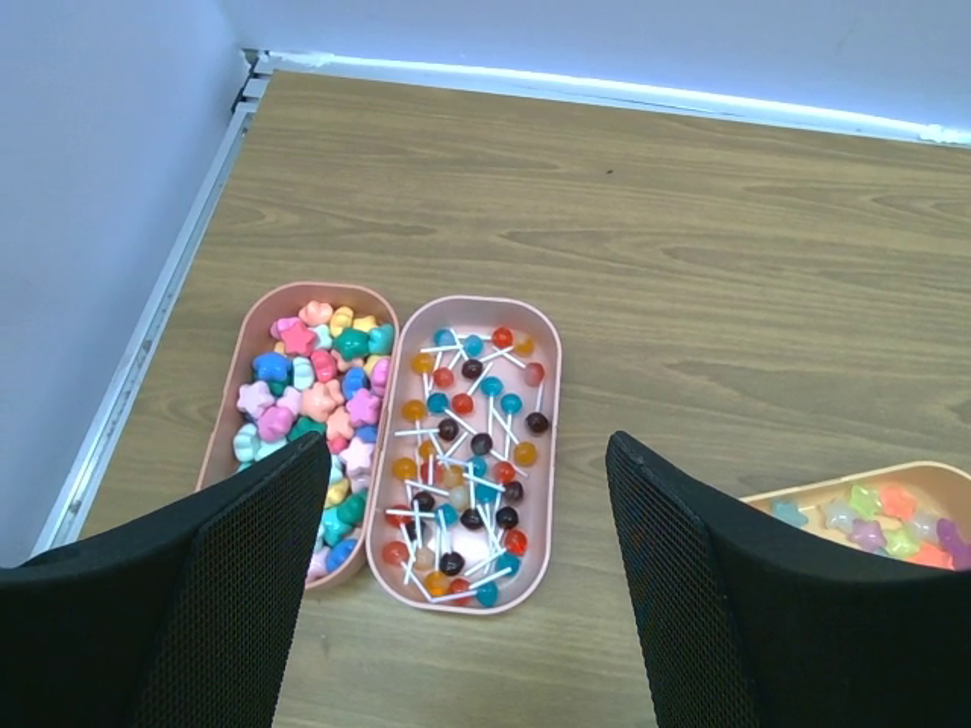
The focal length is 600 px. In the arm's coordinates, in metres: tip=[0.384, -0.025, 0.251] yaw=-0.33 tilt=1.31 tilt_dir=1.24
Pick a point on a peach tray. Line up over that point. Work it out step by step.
Peach tray: pixel (938, 486)
Where the gripper would land: (480, 562)
Offset right in the picture: about 0.272 m
Offset up in the picture: about 0.039 m
Picture right, in the arm's axes = (cos(yaw), sin(yaw)) = (cos(-0.33), sin(-0.33)) = (0.946, -0.324)
Picture up, in the arm's axes = (-sin(yaw), cos(yaw)) = (0.324, 0.946)
Move = offset right * picture right + offset up * picture up = 0.272 * (0.946, -0.324) + 0.039 * (0.324, 0.946) = (0.270, -0.051) m
Goal = tip + move = (0.384, -0.025) + (0.270, -0.051) = (0.654, -0.076) m
Distance to move = sqrt(0.270^2 + (-0.051)^2) = 0.275 m
Lined up before the move (within 0.02 m)? 0.275 >= 0.02, so no
